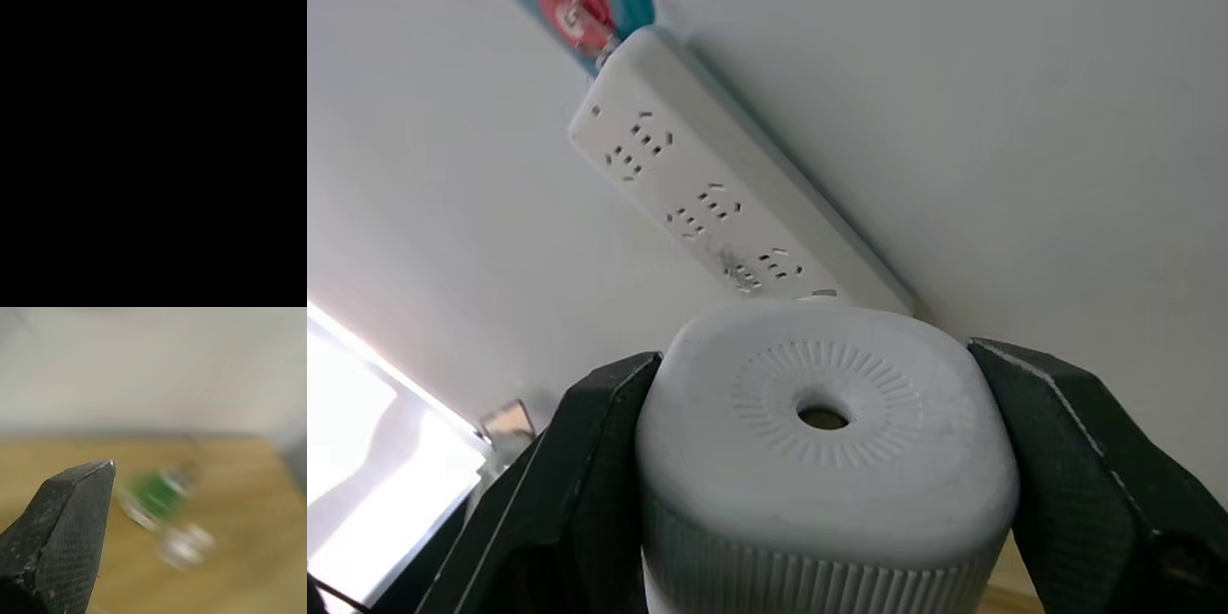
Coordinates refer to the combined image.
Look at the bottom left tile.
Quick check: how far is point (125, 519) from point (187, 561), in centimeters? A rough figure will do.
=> Roughly 8 cm
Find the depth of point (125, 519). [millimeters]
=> Roughly 357 mm
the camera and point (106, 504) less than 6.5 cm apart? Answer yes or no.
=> No
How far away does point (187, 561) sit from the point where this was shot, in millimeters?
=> Roughly 373 mm
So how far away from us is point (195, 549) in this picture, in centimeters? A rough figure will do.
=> Roughly 39 cm
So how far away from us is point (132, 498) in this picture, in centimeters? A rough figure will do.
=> Roughly 37 cm
